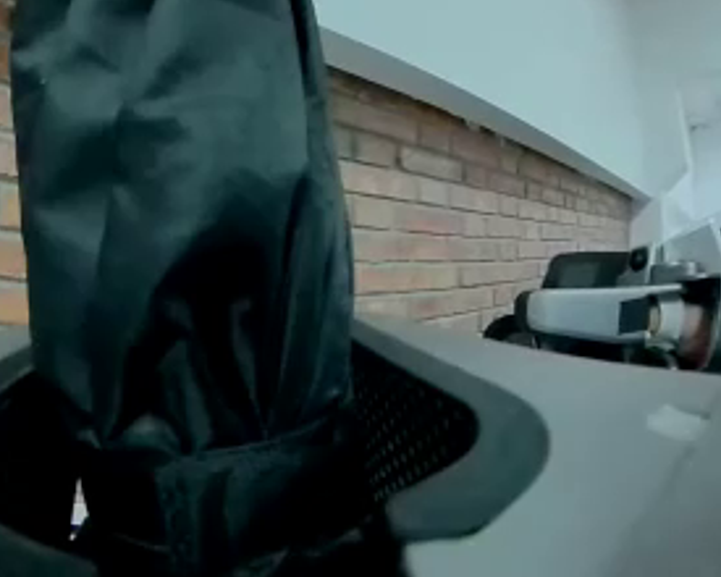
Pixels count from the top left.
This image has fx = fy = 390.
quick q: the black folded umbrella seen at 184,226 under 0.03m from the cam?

Nope

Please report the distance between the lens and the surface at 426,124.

0.829m

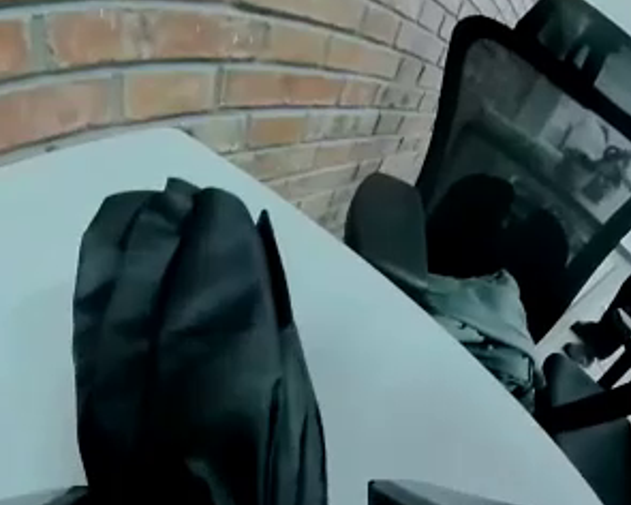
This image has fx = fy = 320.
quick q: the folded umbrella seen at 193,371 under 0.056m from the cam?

Nope

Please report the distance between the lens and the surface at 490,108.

0.589m

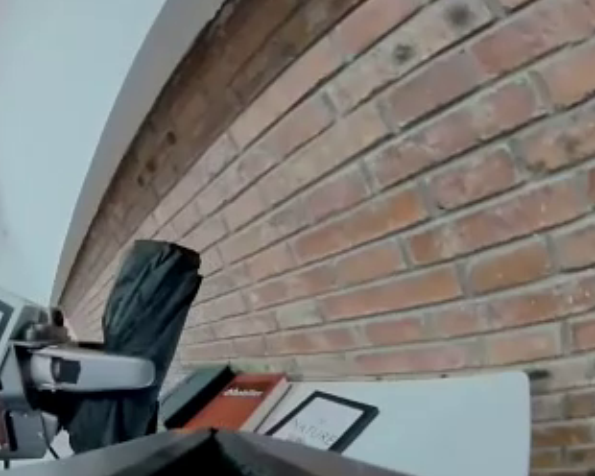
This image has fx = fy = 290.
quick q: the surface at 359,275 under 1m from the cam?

Yep

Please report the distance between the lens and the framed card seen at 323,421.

0.439m

